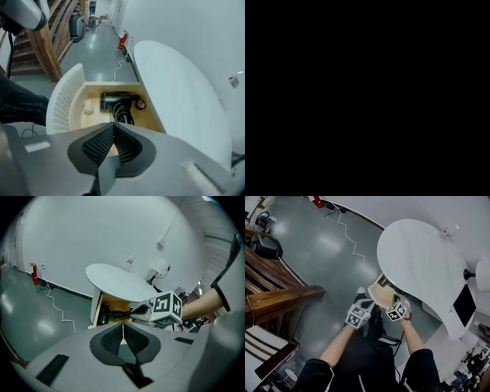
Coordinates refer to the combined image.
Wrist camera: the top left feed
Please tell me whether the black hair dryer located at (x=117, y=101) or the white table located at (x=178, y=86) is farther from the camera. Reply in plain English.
From the camera's viewpoint, the farther of the black hair dryer located at (x=117, y=101) and the white table located at (x=178, y=86) is the black hair dryer.
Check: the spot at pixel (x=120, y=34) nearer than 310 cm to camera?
yes
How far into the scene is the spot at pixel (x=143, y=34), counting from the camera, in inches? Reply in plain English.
Seen from the camera, the spot at pixel (x=143, y=34) lies at a depth of 34.4 in.
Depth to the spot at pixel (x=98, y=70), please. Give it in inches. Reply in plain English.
The spot at pixel (x=98, y=70) appears at a camera distance of 43.3 in.
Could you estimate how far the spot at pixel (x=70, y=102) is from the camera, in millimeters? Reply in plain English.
Measured from the camera, the spot at pixel (x=70, y=102) is 189 mm away.
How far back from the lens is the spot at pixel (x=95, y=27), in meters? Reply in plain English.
The spot at pixel (x=95, y=27) lies at roughly 2.268 m from the camera.
